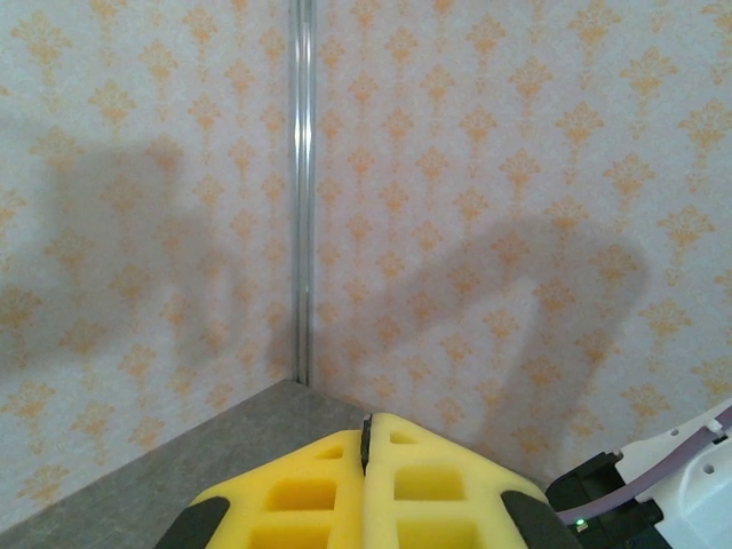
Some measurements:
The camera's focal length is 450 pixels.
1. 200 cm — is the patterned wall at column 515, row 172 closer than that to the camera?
Yep.
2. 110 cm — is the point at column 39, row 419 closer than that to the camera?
Yep.
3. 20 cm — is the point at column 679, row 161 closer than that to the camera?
Nope.
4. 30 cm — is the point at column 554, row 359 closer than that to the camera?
Nope.
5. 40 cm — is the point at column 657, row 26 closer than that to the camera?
Nope.
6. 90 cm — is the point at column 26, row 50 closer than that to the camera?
Yep.
